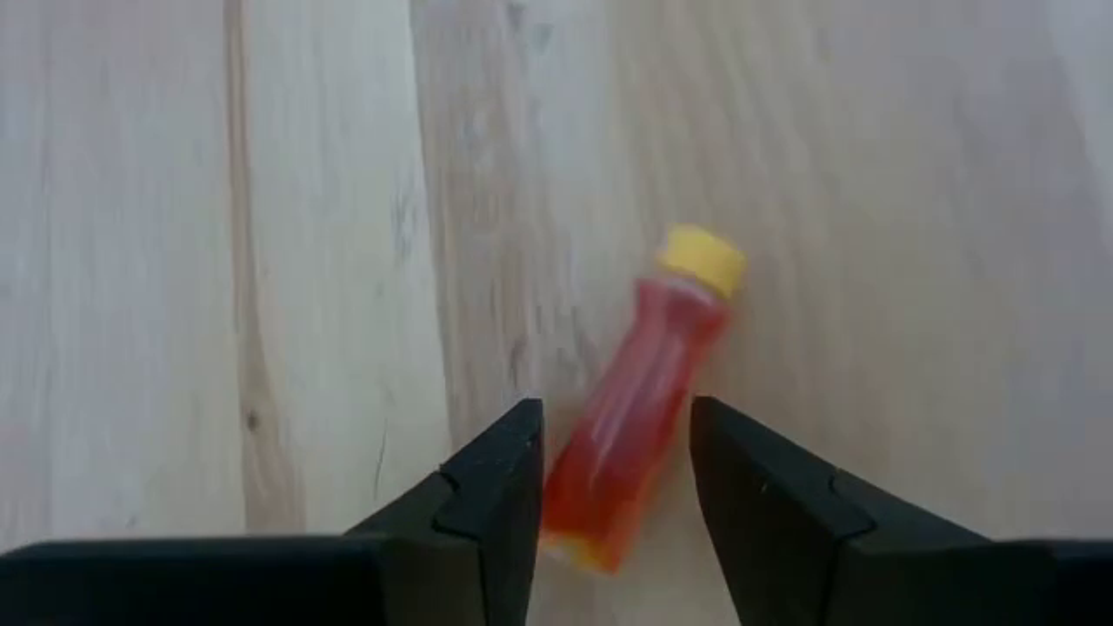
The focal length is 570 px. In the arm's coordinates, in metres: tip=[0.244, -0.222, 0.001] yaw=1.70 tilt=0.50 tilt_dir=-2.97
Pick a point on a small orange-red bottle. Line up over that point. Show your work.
Small orange-red bottle: pixel (647, 376)
Where the gripper would land: (613, 416)
Offset right in the image ~ 0.006 m
Offset up in the image ~ 0.008 m
Image right, in the arm's axes = (cos(yaw), sin(yaw)) = (cos(1.70), sin(1.70)) = (-0.129, 0.992)
Image up, in the arm's axes = (-sin(yaw), cos(yaw)) = (-0.992, -0.129)
Move = offset right * image right + offset up * image up = 0.006 * (-0.129, 0.992) + 0.008 * (-0.992, -0.129) = (-0.009, 0.005) m
Target = tip + move = (0.244, -0.222) + (-0.009, 0.005) = (0.235, -0.217) m
Distance to move = sqrt((-0.009)**2 + 0.005**2) = 0.010 m
Lined up to begin with (within 0.02 m)? 0.010 < 0.02, so yes
